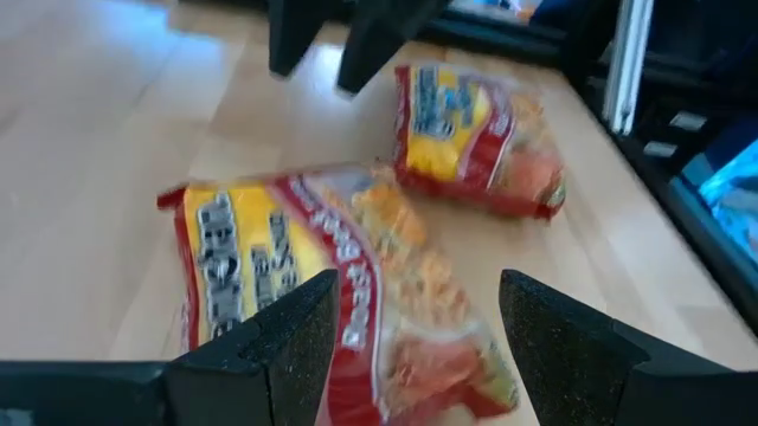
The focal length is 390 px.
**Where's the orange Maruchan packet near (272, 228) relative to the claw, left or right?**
Looks like left.

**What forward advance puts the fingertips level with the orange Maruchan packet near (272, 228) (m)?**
Estimated 0.051 metres.

